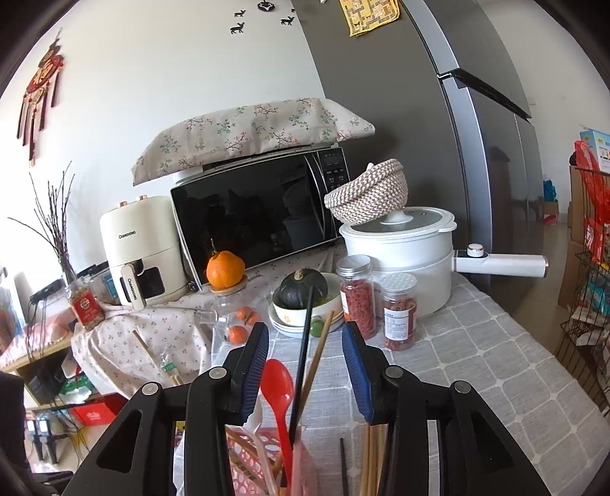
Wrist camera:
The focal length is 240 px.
The camera's distance to the surface at column 207, row 344 is greater than its distance to the surface at column 402, row 252 by 18 cm.
The difference in camera distance, the surface at column 334, row 100 minus the surface at column 355, row 233, is 34 cm.
When the surface at column 337, row 204 and the surface at column 218, row 385 are compared by distance to the camera, the closer is the surface at column 218, row 385.
Seen from the camera, the surface at column 172, row 137 lies at a depth of 39 cm.
The direct distance between the surface at column 172, row 137 and the surface at column 207, row 344 works out to 49 cm.
